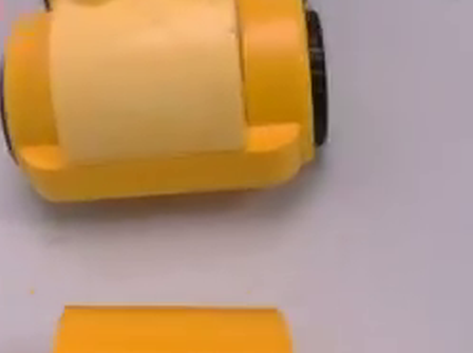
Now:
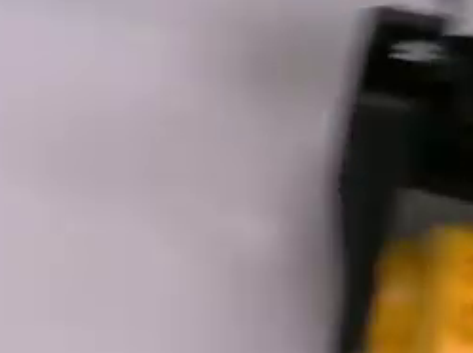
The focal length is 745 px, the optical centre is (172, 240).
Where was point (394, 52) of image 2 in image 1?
out of view
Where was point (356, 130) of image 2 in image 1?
moved
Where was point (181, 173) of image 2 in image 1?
out of view
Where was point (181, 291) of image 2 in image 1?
out of view
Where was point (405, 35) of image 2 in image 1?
out of view
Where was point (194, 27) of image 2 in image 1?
out of view
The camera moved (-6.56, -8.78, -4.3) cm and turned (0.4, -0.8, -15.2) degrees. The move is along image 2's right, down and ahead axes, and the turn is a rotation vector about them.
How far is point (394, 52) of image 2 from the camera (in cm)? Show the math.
Same point in image 1: out of view, so can't triangulate
Depth ≈ 21.5 cm
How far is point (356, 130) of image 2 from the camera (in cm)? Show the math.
Same point in image 1: it moved, so can't triangulate
Depth ≈ 20.4 cm
